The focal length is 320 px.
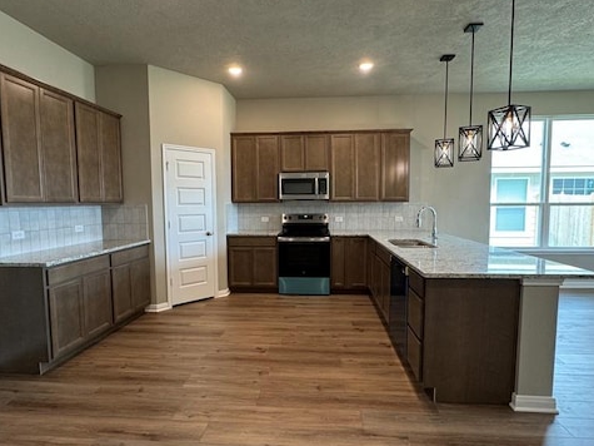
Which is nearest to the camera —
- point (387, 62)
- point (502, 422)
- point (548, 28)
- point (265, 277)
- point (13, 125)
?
point (502, 422)

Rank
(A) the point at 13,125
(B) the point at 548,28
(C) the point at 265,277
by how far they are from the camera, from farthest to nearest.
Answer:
(C) the point at 265,277 → (B) the point at 548,28 → (A) the point at 13,125

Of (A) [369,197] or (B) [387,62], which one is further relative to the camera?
(A) [369,197]

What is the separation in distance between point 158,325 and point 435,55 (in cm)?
432

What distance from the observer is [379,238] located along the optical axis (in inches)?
162

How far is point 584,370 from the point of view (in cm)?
264

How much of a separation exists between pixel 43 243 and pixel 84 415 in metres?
1.90

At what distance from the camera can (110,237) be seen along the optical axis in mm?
4033

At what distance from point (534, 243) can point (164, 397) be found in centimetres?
550

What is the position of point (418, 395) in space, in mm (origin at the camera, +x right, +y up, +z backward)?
(866, -1225, -2290)

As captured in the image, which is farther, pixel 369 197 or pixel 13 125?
pixel 369 197

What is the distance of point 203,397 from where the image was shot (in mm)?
2276

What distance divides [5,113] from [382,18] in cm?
314

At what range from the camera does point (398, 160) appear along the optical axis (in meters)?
4.82

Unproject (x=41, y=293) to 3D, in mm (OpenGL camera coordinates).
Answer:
(-1998, -553, -2542)

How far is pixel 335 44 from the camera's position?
334 centimetres

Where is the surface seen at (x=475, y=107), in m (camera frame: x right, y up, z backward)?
(2.76, 1.79, -4.99)

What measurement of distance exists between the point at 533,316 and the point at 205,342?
272cm

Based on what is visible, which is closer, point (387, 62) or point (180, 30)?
point (180, 30)

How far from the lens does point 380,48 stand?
3425 millimetres

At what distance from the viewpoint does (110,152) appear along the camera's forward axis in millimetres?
3739

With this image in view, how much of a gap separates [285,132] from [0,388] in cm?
417

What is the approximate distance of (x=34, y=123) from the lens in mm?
2749
